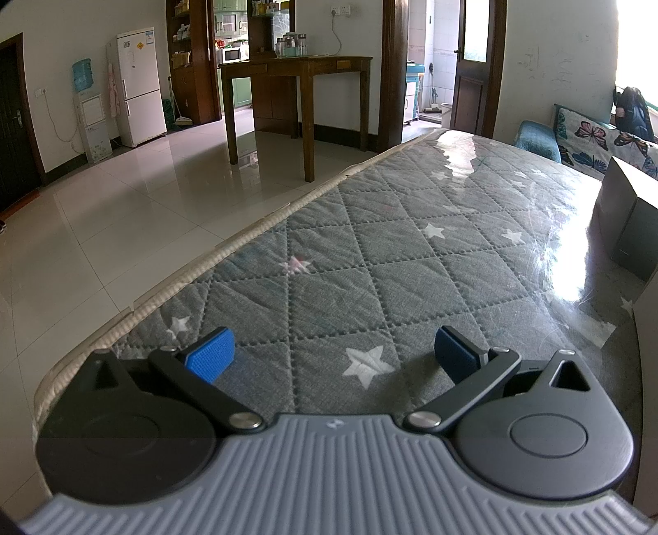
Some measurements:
**Which is farther from the spot the photo was taken from, the spot at column 408, row 100 or the spot at column 138, row 312?**
spot at column 408, row 100

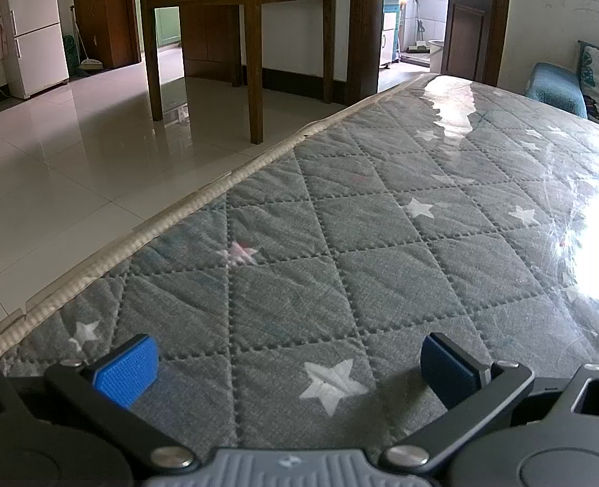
**Which is farther from the spot the photo was taken from, the spot at column 165, row 281 or the spot at column 7, row 97?**
spot at column 7, row 97

